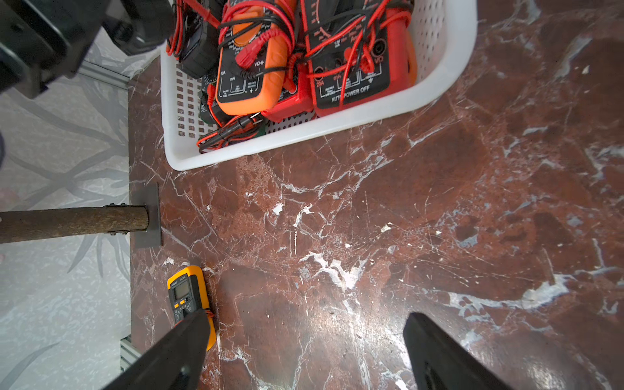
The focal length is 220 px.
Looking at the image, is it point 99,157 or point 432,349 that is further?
point 99,157

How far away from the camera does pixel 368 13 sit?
0.530 ft

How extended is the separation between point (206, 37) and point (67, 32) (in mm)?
193

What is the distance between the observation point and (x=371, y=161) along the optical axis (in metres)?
0.259

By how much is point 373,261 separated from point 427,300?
62 millimetres

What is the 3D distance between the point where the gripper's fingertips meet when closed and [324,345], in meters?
0.239

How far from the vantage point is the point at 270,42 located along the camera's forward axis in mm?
202

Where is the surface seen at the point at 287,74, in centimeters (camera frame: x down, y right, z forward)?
(-12.0, -1.8, 23.2)

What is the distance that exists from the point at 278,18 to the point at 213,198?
1.002 feet

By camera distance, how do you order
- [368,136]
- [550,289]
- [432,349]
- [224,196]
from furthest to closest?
1. [224,196]
2. [368,136]
3. [550,289]
4. [432,349]

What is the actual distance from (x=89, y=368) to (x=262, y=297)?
638 mm

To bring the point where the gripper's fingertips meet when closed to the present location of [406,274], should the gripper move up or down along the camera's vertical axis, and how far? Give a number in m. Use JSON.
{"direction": "down", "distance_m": 0.029}

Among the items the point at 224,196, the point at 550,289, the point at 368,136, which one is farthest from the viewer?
the point at 224,196

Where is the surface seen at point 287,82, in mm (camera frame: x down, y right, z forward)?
(-115, -18, 237)

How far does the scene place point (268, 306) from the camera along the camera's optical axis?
34.4 centimetres

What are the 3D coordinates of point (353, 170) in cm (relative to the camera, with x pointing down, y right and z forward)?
(-3.0, 6.0, 27.2)

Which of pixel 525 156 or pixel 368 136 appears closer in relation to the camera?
pixel 525 156

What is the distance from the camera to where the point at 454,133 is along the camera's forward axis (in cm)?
21.7

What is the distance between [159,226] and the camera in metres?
0.526

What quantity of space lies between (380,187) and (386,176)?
0.52 inches

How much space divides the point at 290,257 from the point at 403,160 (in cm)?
19.5

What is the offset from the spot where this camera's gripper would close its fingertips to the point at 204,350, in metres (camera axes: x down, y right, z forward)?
(0.010, -0.042, -0.003)

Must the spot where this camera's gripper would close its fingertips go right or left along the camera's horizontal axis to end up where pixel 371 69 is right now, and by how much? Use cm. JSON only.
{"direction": "right", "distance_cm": 5.0}

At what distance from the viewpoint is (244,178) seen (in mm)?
374

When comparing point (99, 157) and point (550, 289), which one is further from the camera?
point (99, 157)

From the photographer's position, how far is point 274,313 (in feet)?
1.107

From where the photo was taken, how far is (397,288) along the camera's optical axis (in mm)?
243
